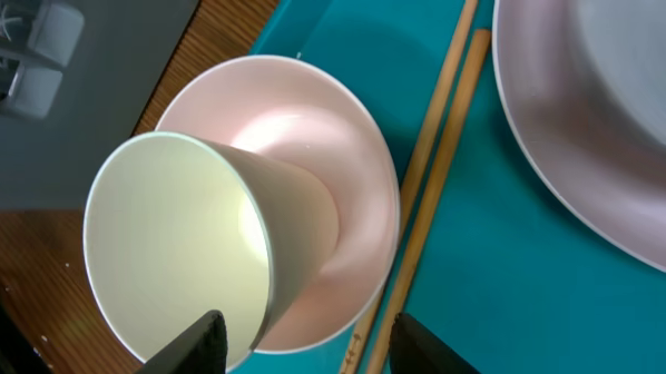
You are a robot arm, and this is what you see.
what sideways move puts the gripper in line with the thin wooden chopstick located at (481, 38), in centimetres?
7.2 cm to the right.
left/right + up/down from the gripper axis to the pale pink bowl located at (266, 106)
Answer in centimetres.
1.9 cm to the left / 4.0 cm up.
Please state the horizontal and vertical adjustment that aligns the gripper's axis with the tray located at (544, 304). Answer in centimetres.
9.9 cm to the right / 3.2 cm down.
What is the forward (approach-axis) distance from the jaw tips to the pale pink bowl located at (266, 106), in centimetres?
10.0 cm.
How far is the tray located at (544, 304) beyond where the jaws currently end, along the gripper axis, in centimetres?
4.7 cm.
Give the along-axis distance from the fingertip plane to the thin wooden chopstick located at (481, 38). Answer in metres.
0.092 m.
